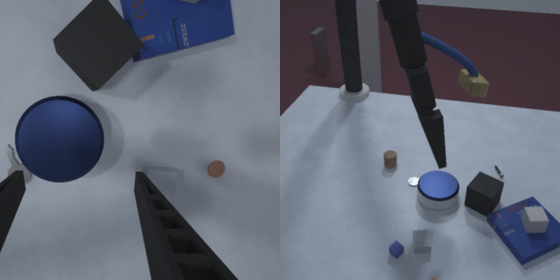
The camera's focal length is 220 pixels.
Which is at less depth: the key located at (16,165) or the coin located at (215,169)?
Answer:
the key
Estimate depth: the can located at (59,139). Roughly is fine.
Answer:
~201mm
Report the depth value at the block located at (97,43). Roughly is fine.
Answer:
~180mm
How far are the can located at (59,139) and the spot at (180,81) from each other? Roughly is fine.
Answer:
~151mm
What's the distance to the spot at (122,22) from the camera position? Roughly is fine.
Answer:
~184mm
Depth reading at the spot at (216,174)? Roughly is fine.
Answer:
~301mm
